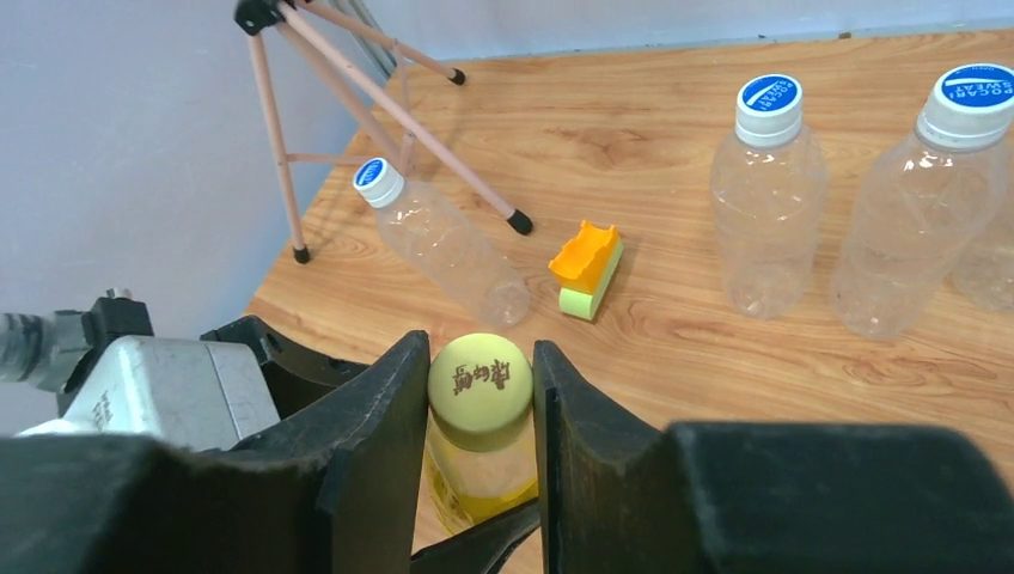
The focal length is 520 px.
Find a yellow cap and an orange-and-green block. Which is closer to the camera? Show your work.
Yellow cap: pixel (480, 370), depth ≈ 13.4 cm
Orange-and-green block: pixel (582, 266), depth ≈ 44.4 cm
Comparison: 13.4 < 44.4
Answer: yellow cap
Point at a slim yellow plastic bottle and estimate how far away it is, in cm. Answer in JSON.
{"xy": [480, 471], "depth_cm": 15.0}
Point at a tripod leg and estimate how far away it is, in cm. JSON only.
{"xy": [258, 54], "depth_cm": 48.4}
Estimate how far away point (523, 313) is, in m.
0.502
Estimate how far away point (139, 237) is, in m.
0.609
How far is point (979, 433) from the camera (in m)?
0.322
